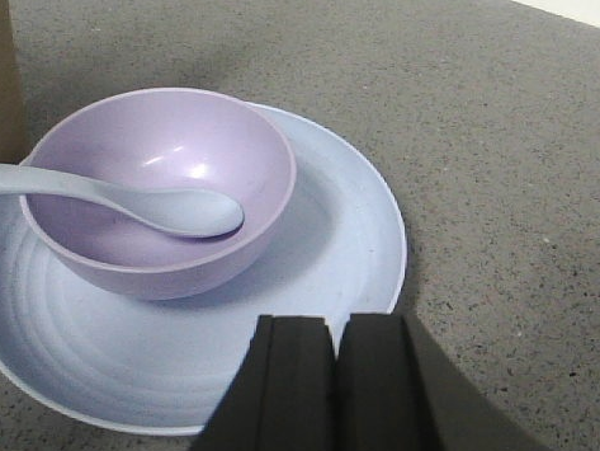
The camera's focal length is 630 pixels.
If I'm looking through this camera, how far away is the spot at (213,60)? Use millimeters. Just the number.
497

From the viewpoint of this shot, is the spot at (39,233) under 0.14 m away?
No

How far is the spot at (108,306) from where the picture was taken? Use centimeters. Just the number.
32.7

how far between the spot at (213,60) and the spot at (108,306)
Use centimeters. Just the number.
24.2

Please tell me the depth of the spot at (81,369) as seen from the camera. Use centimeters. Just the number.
30.0

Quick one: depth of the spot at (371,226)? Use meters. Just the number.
0.362

